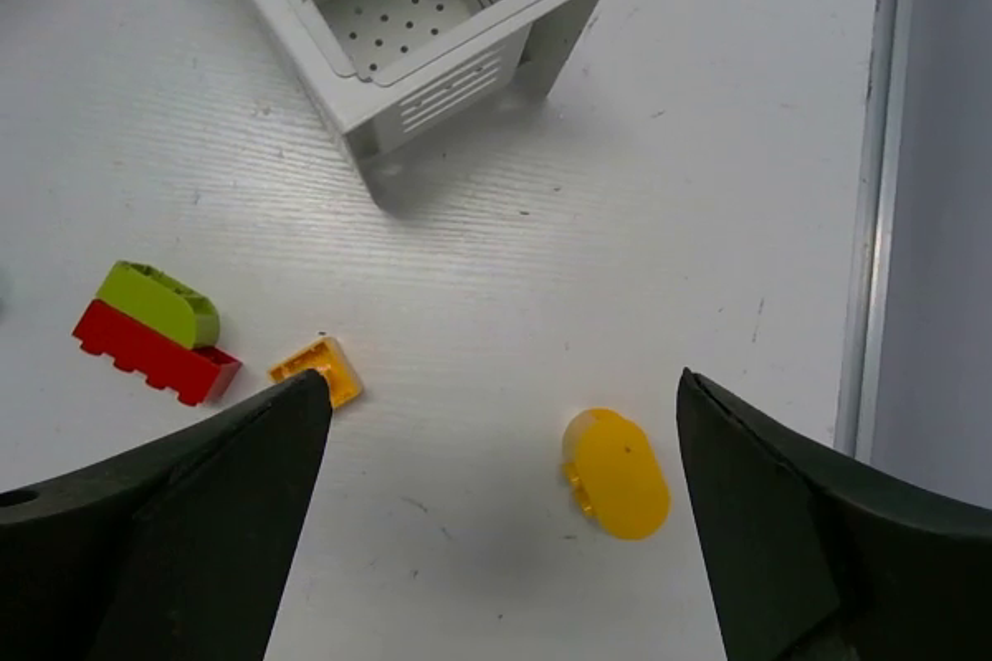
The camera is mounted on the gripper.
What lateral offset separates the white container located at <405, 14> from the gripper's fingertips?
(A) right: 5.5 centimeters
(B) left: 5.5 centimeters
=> (B)
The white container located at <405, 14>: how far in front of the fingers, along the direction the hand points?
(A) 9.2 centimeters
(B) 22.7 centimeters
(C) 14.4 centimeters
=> (B)
